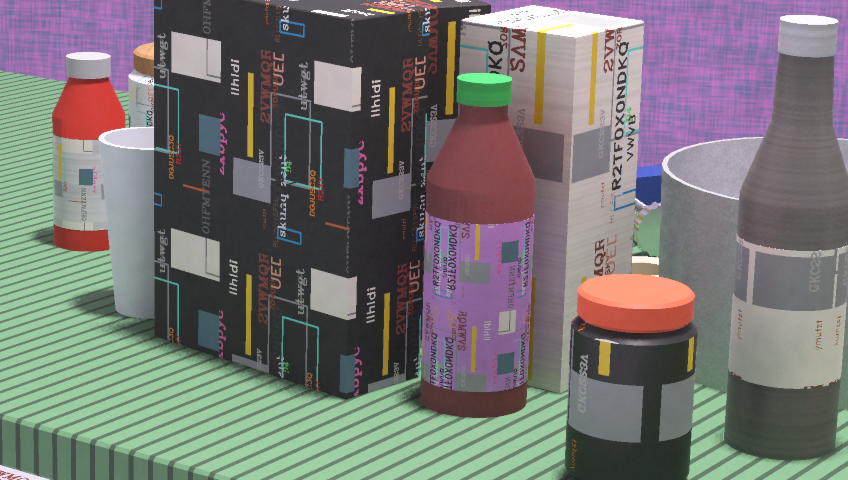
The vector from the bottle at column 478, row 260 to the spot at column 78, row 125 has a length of 0.4 m.
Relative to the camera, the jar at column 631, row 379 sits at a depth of 1.2 m.
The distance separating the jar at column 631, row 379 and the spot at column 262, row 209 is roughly 0.3 m.
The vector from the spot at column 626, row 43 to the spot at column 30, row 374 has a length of 0.4 m.
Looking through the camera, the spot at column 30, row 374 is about 1.4 m away.
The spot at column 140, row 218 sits 1.5 m from the camera.
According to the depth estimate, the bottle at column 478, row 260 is 1.3 m from the camera.
